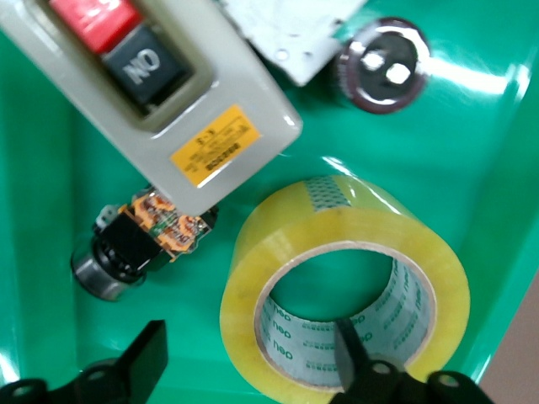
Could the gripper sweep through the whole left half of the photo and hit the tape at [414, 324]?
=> no
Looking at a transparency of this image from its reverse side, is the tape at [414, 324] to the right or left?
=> left
